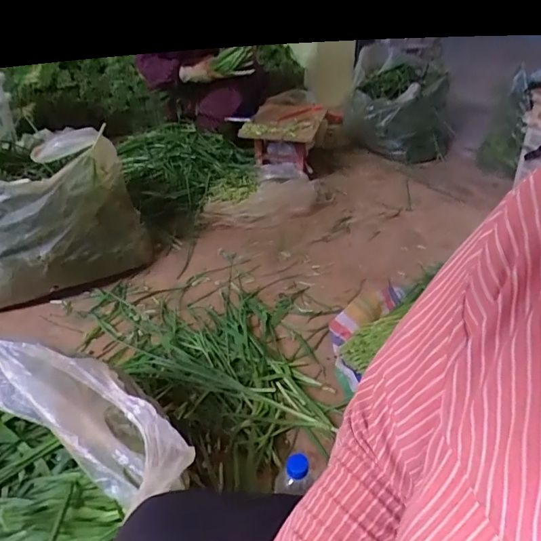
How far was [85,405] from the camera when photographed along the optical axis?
0.65 metres

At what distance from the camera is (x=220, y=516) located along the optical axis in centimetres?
39.6

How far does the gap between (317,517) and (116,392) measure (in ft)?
1.40

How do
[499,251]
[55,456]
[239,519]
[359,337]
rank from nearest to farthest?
[499,251], [239,519], [55,456], [359,337]

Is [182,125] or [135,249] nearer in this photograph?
[135,249]

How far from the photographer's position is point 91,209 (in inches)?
42.38

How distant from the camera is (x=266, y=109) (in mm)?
1324

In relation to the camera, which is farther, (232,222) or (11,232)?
(232,222)

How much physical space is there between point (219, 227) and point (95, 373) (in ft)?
3.24

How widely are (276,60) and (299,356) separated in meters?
1.12

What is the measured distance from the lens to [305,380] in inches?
41.00

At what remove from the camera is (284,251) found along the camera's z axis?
1.45 meters

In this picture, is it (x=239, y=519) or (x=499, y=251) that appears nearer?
(x=499, y=251)

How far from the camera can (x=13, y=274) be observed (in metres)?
1.15

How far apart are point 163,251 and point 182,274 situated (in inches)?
7.44

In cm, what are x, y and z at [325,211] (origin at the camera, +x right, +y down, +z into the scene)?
(19.6, -21.4, 157.9)

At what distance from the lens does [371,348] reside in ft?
3.14

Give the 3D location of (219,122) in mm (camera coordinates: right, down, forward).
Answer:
(-180, -520, 1538)

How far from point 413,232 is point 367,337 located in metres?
0.68

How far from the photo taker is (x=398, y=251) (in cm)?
143.3

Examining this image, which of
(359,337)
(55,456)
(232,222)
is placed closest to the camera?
(55,456)

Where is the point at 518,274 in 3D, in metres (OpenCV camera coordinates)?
(0.114, 0.002, 0.201)

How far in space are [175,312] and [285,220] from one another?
1.728 ft
